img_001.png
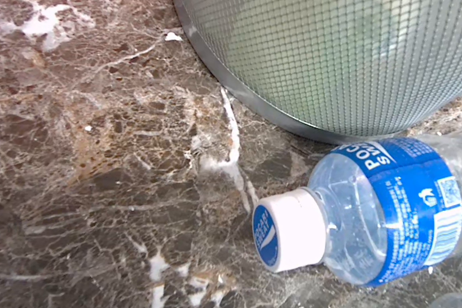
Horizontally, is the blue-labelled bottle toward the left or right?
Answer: right
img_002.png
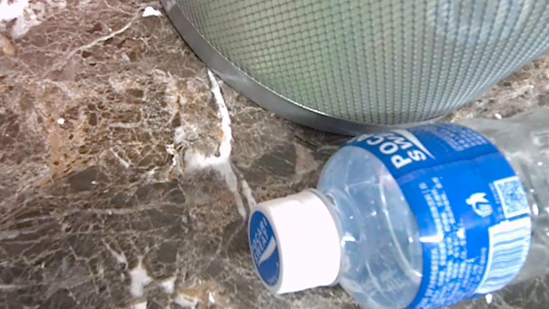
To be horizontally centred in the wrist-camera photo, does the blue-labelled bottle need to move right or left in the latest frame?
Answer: left
